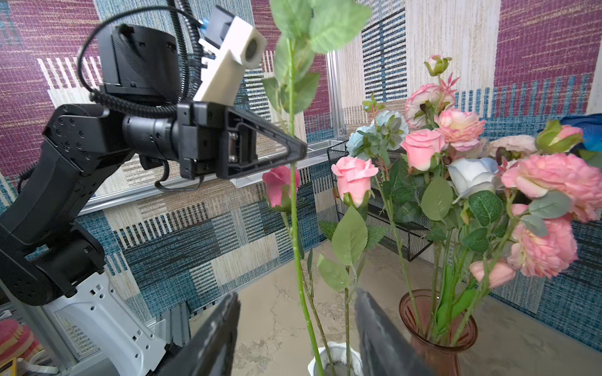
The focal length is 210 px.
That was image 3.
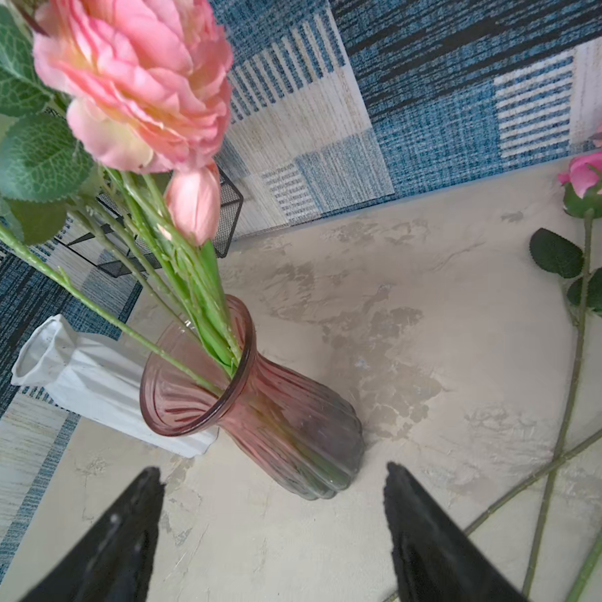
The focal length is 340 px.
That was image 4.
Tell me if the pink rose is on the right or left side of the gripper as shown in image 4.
left

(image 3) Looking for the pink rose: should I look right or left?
right

